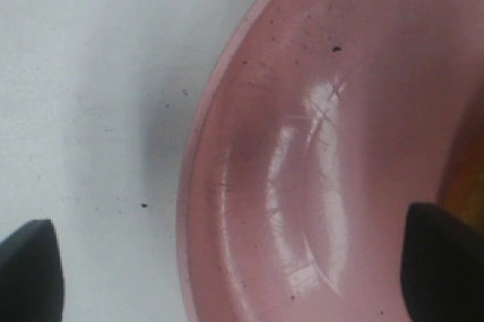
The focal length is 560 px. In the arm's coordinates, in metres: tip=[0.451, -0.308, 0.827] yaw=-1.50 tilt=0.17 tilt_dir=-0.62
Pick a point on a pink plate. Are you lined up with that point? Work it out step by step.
Pink plate: pixel (437, 1)
Where the gripper would land: (195, 162)
Error right in the image ~ 0.078 m
Error up in the image ~ 0.050 m
Image right, in the arm's axes = (cos(yaw), sin(yaw)) = (cos(-1.50), sin(-1.50)) = (0.071, -0.997)
Image up, in the arm's axes = (-sin(yaw), cos(yaw)) = (0.997, 0.071)
Move = error right * image right + error up * image up = 0.078 * (0.071, -0.997) + 0.050 * (0.997, 0.071) = (0.055, -0.074) m
Goal = tip + move = (0.451, -0.308) + (0.055, -0.074) = (0.506, -0.382) m
Length of the move = sqrt(0.055**2 + (-0.074)**2) = 0.092 m
Lined up (within 0.02 m)? 0.092 >= 0.02, so no
